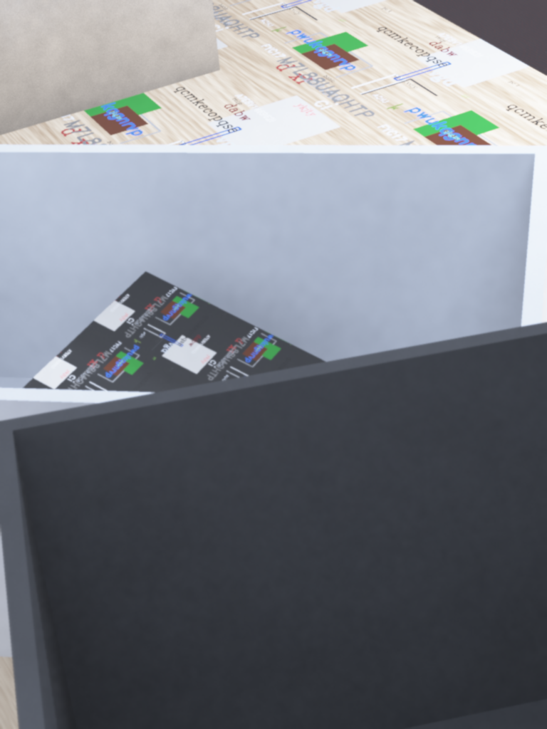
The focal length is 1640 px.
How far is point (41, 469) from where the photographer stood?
671mm

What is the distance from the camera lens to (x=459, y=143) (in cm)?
131.2

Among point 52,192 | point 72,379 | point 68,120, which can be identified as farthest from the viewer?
point 68,120

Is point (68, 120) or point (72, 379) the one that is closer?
point (72, 379)

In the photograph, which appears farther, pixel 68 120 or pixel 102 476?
pixel 68 120

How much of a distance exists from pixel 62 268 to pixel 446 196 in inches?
9.75

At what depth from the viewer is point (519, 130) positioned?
132.2cm

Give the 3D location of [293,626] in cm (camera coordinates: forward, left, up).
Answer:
(74.6, -0.9, -12.0)

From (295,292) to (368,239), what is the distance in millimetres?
61

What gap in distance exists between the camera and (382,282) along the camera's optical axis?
0.993 meters

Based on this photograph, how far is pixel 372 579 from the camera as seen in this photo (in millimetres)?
740

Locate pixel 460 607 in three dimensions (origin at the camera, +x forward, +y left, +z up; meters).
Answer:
(0.760, -0.087, -0.113)

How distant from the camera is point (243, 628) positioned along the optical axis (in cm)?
74.1

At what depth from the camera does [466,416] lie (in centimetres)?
69.9

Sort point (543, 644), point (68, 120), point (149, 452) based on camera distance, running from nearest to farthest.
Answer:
point (149, 452) → point (543, 644) → point (68, 120)

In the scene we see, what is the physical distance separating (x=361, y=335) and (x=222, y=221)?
0.372 ft

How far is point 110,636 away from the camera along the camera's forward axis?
2.389 ft

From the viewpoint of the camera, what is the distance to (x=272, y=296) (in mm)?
1012

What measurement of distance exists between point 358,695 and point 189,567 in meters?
0.122

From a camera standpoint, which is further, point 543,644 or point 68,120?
point 68,120

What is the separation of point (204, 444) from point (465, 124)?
72.2cm

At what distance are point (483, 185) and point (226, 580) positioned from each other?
12.95 inches

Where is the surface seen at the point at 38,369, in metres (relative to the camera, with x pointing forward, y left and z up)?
(1.076, 0.155, -0.004)
